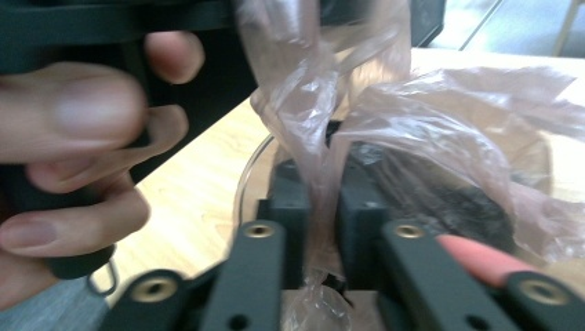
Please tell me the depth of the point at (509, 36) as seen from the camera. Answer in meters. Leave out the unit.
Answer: 1.741
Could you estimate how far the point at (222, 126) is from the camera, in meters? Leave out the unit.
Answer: 0.503
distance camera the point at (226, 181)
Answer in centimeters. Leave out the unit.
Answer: 39.8
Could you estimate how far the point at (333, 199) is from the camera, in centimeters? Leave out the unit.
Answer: 8.9
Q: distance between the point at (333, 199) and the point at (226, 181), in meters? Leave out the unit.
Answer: 0.325
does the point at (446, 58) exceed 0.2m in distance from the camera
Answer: Yes.
